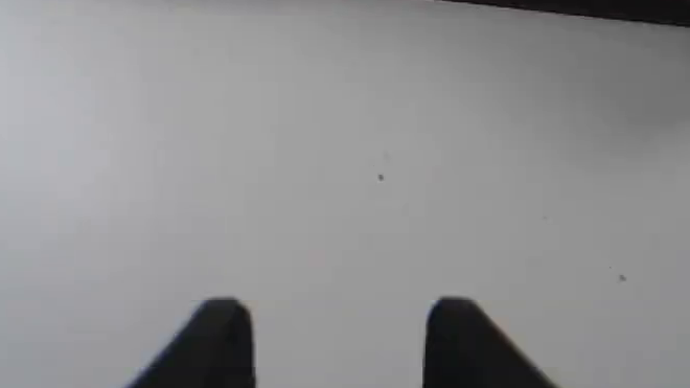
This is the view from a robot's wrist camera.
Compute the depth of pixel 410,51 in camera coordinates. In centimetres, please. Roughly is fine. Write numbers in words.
twenty-five centimetres

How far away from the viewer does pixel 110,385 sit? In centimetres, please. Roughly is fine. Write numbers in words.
twenty-six centimetres

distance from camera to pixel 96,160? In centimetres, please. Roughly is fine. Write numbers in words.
twenty-six centimetres

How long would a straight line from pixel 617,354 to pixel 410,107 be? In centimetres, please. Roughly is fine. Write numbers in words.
eight centimetres

